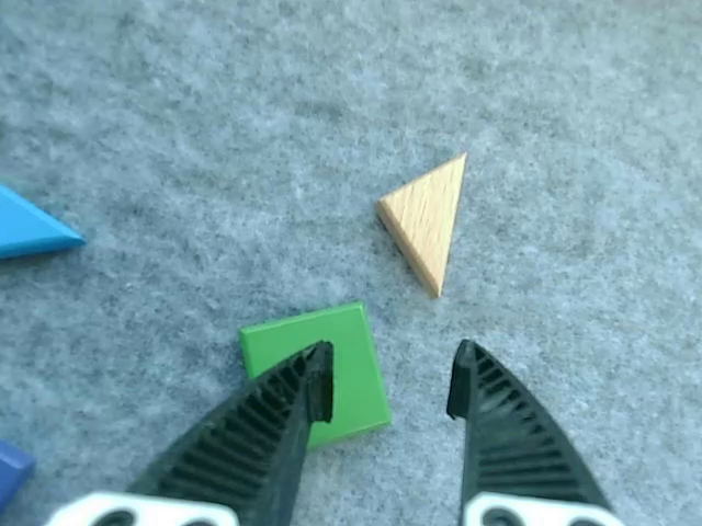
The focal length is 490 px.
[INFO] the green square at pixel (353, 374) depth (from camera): 137 mm
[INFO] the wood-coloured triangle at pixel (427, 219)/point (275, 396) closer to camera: point (275, 396)
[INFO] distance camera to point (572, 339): 162 mm
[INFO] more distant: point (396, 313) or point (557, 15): point (557, 15)
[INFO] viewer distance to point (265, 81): 158 mm
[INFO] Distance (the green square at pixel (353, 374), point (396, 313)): 25 mm
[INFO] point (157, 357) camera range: 135 mm
